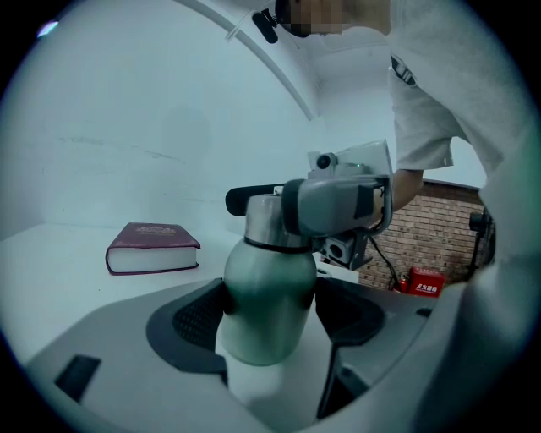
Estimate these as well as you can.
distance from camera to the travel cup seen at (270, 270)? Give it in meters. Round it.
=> 0.08 m
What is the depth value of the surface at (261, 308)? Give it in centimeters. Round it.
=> 8 cm
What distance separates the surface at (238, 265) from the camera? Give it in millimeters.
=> 91 mm
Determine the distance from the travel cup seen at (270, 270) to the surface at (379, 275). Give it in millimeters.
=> 1715 mm
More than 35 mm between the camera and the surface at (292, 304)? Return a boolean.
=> true
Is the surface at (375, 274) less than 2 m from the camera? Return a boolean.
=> true
